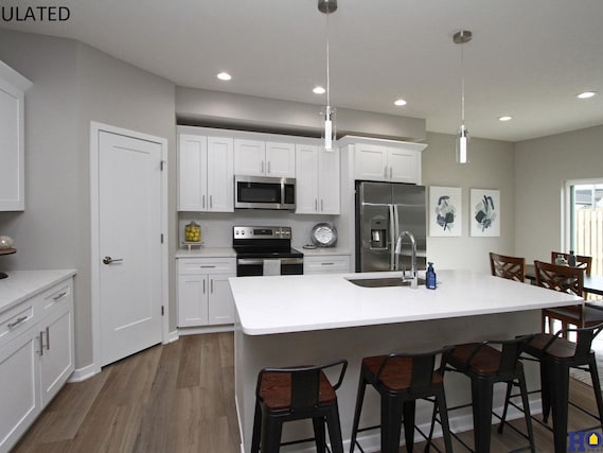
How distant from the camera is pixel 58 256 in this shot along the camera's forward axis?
2.52 metres

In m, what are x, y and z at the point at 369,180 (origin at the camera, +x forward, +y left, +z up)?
(4.12, -0.86, 0.58)

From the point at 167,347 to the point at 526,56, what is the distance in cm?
420

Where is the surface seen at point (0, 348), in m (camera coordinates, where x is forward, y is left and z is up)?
(1.63, 1.50, -0.61)

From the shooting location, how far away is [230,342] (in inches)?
134

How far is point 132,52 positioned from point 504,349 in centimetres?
339

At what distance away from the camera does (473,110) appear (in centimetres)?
414

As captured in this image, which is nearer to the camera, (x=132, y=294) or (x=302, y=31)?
(x=302, y=31)

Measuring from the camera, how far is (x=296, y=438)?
1.70 m

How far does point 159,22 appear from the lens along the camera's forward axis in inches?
92.4

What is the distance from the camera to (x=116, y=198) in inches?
112

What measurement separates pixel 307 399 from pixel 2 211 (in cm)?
255

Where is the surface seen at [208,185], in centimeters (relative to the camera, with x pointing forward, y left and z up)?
(377, 108, 48)

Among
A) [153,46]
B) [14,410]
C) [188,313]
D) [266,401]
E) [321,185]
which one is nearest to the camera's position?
[266,401]

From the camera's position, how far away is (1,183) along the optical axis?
2.17 meters

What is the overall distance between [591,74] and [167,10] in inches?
148

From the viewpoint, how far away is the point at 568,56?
2.74 metres

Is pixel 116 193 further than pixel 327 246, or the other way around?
pixel 327 246

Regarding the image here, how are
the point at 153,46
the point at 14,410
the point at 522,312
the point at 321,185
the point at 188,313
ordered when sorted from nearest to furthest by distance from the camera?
the point at 14,410
the point at 522,312
the point at 153,46
the point at 188,313
the point at 321,185

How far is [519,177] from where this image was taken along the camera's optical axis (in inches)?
225

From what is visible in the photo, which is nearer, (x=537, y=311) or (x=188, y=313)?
(x=537, y=311)

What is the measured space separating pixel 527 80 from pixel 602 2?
4.04 ft

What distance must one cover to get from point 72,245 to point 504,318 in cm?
313
